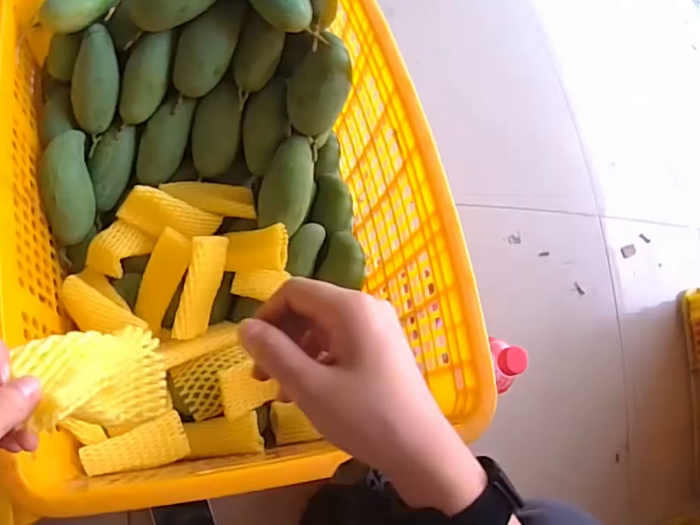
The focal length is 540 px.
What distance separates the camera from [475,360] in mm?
446

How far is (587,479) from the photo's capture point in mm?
765

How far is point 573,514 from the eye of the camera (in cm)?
30.2

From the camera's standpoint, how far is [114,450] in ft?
1.563

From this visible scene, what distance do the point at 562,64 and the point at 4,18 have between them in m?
0.946

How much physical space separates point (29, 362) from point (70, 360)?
2.0cm

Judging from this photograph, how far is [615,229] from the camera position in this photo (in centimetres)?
90.7

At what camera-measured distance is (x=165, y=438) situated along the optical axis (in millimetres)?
509

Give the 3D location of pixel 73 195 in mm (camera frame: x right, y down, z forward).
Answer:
(-305, -84, 547)

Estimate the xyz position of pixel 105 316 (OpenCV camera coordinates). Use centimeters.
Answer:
(-26.1, 5.6, 53.4)

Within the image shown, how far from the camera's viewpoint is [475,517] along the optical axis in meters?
0.209

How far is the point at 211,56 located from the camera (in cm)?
55.2

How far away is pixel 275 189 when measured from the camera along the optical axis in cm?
60.8

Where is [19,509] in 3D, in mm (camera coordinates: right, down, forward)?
(-247, 188, 323)
